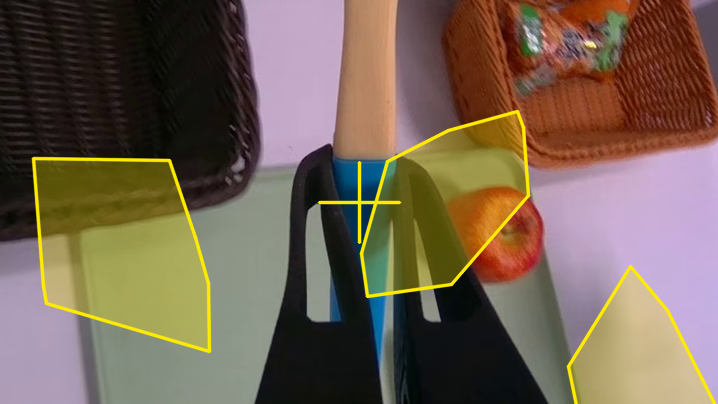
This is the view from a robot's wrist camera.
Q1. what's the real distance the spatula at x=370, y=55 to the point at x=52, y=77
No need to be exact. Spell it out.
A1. two hundred eighty-nine millimetres

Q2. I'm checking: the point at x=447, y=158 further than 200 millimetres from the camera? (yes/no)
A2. yes

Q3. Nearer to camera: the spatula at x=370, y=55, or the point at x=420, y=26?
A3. the spatula at x=370, y=55

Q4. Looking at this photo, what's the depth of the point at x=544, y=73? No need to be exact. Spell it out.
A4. four hundred forty-six millimetres

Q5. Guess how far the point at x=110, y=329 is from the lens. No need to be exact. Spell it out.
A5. three hundred seven millimetres

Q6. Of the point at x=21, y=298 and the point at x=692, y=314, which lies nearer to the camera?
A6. the point at x=21, y=298

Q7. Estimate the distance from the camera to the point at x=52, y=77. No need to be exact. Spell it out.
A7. three hundred eight millimetres

